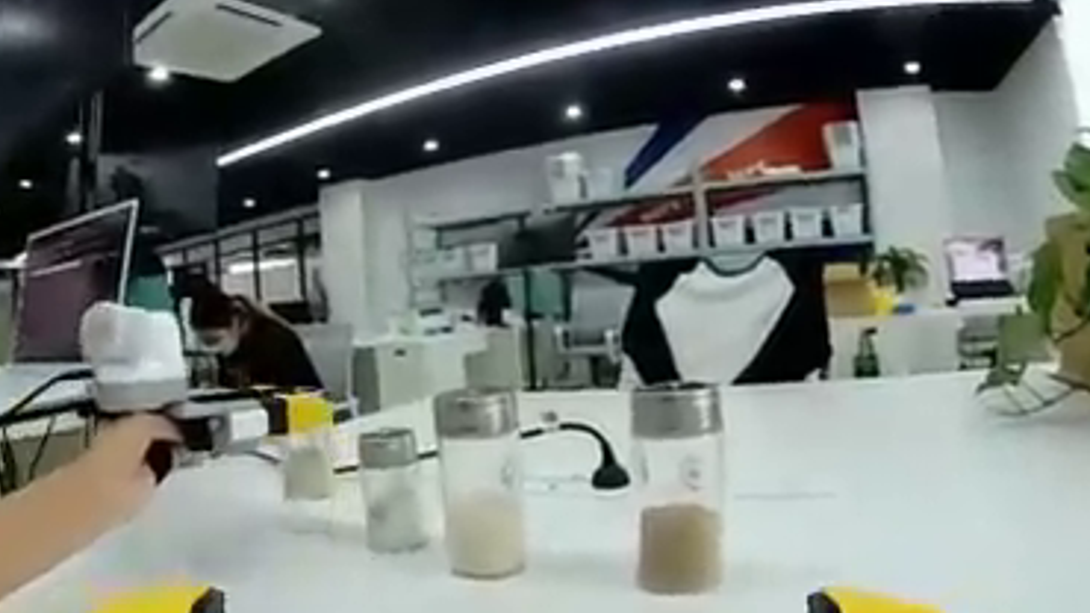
> Exceeds 0.024 m in width: the seasoning bottle at <478, 422>?
yes
> Looking at this photo, what's the depth of the seasoning bottle at <478, 422>, in m?
Approximately 0.38 m.
> How much distance separates the camera from the plant at <897, 269>, in m?
It's about 2.71 m away.
> How far do you reckon the plant at <897, 269> is from the seasoning bottle at <478, 422>, in m?
3.06 m
